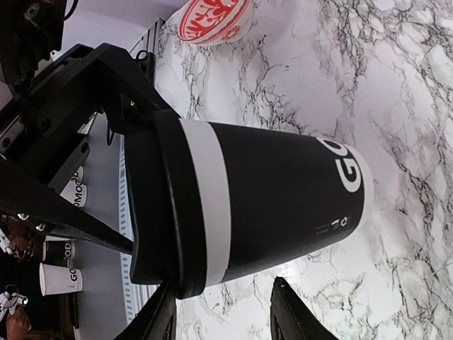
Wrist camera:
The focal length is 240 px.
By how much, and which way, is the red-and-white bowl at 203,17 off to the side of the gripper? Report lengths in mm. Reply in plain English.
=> Seen from the wrist camera, the red-and-white bowl at 203,17 is offset from the fingertips by 24 millimeters to the left.
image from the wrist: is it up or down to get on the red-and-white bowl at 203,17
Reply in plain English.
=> To be aimed dead at the red-and-white bowl at 203,17, I should move in my camera view up.
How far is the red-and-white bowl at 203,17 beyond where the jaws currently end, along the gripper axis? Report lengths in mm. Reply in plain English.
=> The forward distance from the fingertips along the tool axis to the red-and-white bowl at 203,17 is 305 millimeters.
